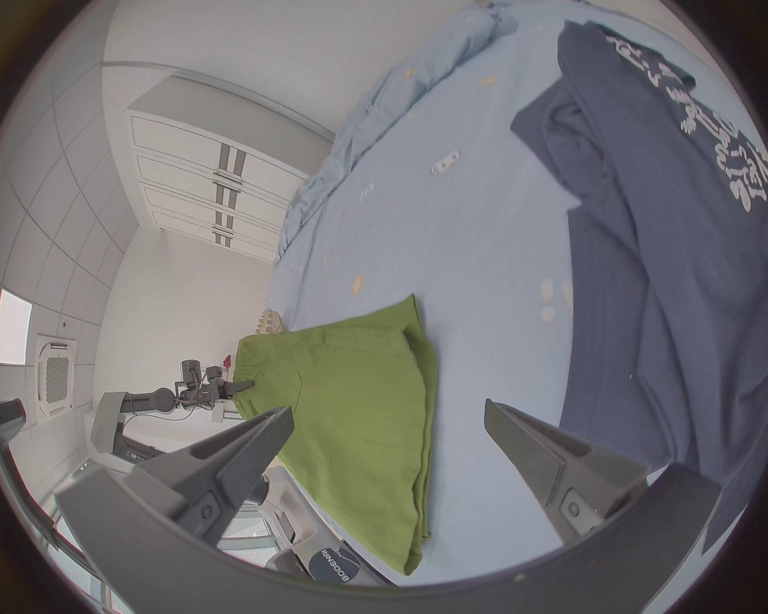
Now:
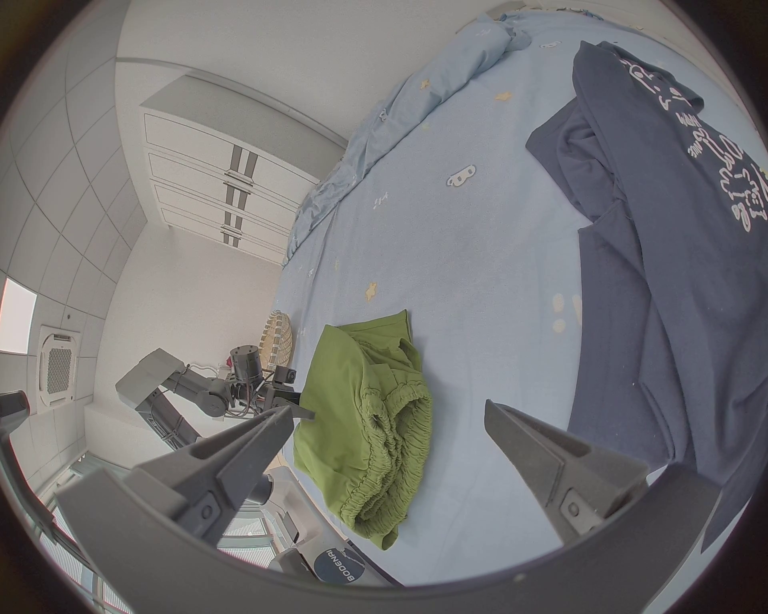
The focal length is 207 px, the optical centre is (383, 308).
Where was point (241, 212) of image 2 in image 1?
[232, 211]
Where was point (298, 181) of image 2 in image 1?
[288, 177]
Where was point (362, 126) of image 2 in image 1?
[349, 119]
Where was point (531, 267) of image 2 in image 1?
[518, 252]
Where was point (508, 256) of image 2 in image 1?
[493, 242]
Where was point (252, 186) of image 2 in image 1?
[241, 184]
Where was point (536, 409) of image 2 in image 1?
[526, 405]
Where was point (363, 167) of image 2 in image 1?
[349, 160]
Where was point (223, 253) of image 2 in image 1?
[215, 254]
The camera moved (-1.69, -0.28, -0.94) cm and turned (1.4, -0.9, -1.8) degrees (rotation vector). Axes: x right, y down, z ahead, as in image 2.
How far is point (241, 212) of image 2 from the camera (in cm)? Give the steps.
Same point in image 1: (232, 211)
Lens distortion: too large to triangulate
Depth by eye ≈ 157.8 cm
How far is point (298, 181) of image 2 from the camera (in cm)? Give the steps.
Same point in image 1: (288, 177)
Lens distortion: too large to triangulate
Depth by eye ≈ 128.4 cm
